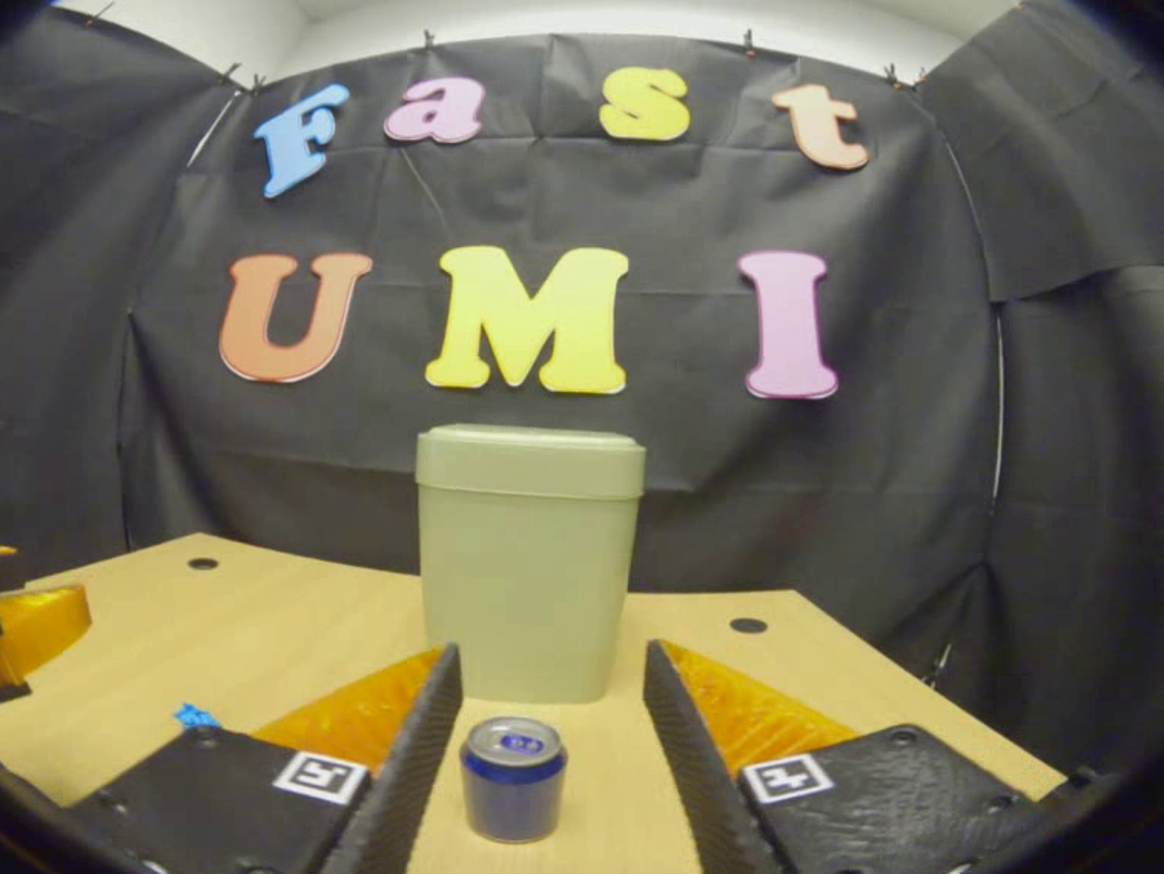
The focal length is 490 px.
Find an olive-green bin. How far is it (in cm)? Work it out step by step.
Location: (527, 561)
Edges: (419, 559), (631, 571)
Size in pixels = √((631 - 419)² + (571 - 559)²) = 212 px
Real size ≈ 19.0 cm
Distance = focal length × real size / size in pixels = 490 × 19.0 / 212 = 43.9 cm
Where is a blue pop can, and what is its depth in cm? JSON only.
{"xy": [513, 779], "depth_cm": 18.0}
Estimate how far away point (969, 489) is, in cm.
70.2
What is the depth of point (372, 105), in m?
0.856
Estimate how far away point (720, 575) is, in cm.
80.3
